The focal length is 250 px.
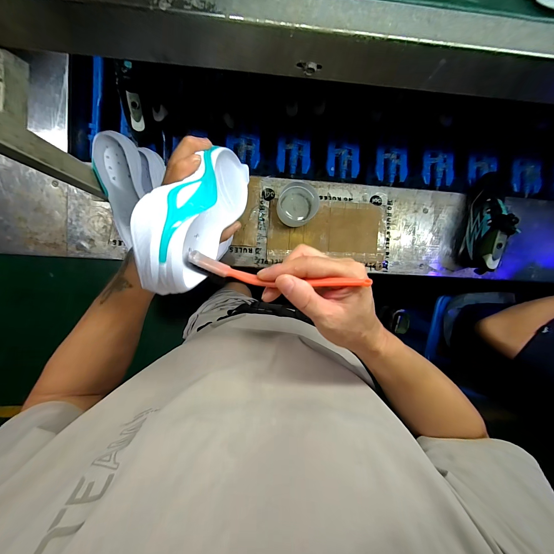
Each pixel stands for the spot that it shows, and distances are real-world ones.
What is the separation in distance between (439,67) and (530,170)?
67.3 centimetres

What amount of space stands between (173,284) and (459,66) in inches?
17.31

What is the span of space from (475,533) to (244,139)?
0.773 metres

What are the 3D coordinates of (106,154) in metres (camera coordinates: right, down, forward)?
(-0.350, -0.254, 0.531)

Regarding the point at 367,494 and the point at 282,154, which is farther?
the point at 282,154

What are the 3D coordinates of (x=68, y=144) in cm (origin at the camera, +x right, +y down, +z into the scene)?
(-50.7, -32.3, 62.9)

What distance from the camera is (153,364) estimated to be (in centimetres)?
30.8

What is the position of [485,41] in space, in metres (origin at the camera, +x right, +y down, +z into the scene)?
(0.249, -0.281, 0.298)

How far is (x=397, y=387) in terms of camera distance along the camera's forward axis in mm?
291

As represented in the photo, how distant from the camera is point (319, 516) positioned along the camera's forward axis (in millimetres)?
167

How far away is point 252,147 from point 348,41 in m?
0.416

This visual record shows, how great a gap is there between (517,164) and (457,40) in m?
0.653

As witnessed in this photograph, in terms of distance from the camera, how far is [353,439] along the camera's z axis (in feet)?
0.726

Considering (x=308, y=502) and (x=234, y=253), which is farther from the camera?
(x=234, y=253)

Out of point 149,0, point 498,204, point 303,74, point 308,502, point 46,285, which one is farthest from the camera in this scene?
point 46,285

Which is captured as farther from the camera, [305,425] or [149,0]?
[149,0]

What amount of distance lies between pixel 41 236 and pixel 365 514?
807 millimetres

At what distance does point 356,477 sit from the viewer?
193 millimetres

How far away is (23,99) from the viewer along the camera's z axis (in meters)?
0.367

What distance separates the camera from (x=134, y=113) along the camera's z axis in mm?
590

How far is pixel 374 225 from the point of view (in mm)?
667

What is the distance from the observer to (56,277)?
4.419ft

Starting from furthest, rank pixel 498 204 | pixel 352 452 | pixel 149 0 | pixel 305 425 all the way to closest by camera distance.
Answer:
1. pixel 498 204
2. pixel 149 0
3. pixel 305 425
4. pixel 352 452
